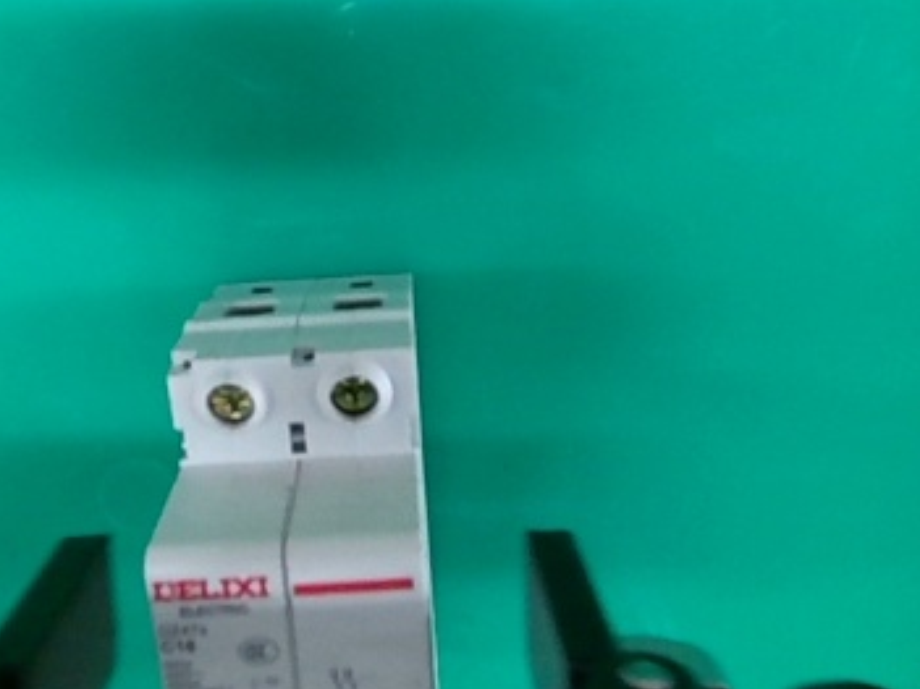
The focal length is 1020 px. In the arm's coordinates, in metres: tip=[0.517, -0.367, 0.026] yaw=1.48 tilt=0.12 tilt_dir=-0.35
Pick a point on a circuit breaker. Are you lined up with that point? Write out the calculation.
Circuit breaker: pixel (294, 556)
Going straight down, the gripper lands at: (316, 574)
Offset right in the image ≈ 0.001 m
Offset up in the image ≈ 0.024 m
Image right, in the arm's axes = (cos(yaw), sin(yaw)) = (cos(1.48), sin(1.48)) = (0.091, 0.996)
Image up, in the arm's axes = (-sin(yaw), cos(yaw)) = (-0.996, 0.091)
Move = offset right × image right + offset up × image up = 0.001 × (0.091, 0.996) + 0.024 × (-0.996, 0.091) = (-0.024, 0.003) m
Target = tip + move = (0.517, -0.367) + (-0.024, 0.003) = (0.493, -0.364) m
Length of the move = √((-0.024)² + 0.003²) = 0.024 m
Lined up (within 0.02 m)? 0.024 ≥ 0.02, so no
